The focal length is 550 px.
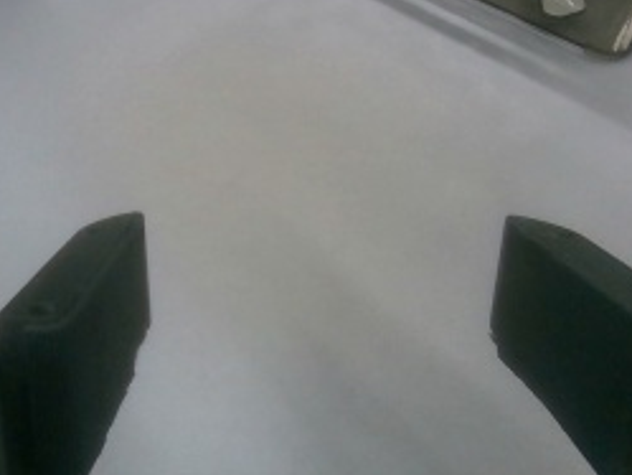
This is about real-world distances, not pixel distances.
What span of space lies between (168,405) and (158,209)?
74mm

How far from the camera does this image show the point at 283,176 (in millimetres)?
209

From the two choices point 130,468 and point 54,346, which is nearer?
point 54,346

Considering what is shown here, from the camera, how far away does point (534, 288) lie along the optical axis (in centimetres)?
9.2

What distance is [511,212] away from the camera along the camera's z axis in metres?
0.193

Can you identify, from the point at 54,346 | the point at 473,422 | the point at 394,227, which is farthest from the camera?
the point at 394,227

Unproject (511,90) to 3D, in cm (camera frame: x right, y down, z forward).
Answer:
(7.6, -5.8, 22.0)

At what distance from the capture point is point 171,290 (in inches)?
7.42

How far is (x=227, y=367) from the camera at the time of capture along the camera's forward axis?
174mm

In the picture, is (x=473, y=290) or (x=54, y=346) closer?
(x=54, y=346)

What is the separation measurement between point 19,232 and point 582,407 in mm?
200

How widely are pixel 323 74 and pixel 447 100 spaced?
0.053m

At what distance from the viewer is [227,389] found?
170 mm

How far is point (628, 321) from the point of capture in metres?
0.073

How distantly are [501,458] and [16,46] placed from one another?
28.0 cm

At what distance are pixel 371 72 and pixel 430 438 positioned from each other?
14.5 centimetres

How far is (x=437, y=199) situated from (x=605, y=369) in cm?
12.4

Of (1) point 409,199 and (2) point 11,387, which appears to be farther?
(1) point 409,199

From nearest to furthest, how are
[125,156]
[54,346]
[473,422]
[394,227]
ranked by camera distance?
[54,346]
[473,422]
[394,227]
[125,156]

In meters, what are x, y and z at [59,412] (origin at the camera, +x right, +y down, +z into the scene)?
(-0.031, 0.021, 0.066)

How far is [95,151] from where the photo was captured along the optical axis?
0.737 feet

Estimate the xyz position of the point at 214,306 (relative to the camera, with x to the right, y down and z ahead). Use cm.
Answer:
(-3.4, 2.3, 18.4)

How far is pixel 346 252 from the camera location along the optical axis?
0.625 feet
